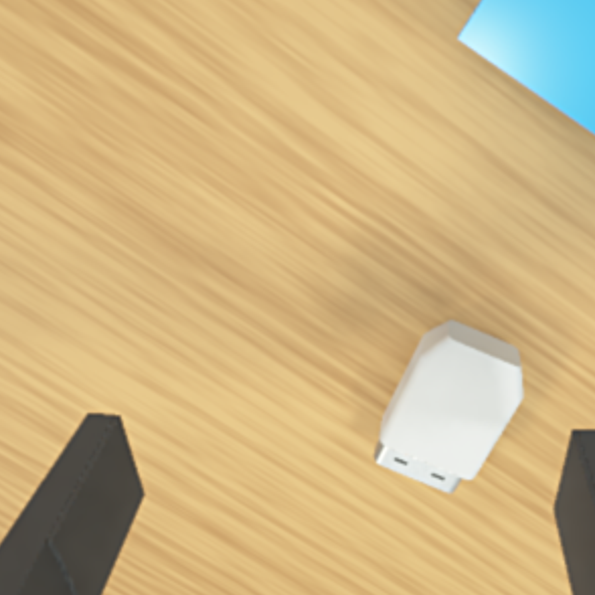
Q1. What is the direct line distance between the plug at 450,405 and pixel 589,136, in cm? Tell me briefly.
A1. Straight-line distance, the plug at 450,405 to pixel 589,136: 6.1 cm.

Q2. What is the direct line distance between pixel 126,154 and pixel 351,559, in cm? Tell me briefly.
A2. Straight-line distance, pixel 126,154 to pixel 351,559: 12.0 cm.

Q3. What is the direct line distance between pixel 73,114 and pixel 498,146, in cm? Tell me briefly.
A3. Straight-line distance, pixel 73,114 to pixel 498,146: 8.9 cm.

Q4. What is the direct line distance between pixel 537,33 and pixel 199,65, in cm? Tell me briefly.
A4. Straight-line distance, pixel 537,33 to pixel 199,65: 6.8 cm.

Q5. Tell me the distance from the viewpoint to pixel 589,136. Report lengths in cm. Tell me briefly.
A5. From the viewpoint of this photo, pixel 589,136 is 11.4 cm away.

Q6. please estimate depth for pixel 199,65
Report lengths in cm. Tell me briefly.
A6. The z-distance from the camera to pixel 199,65 is 12.8 cm.

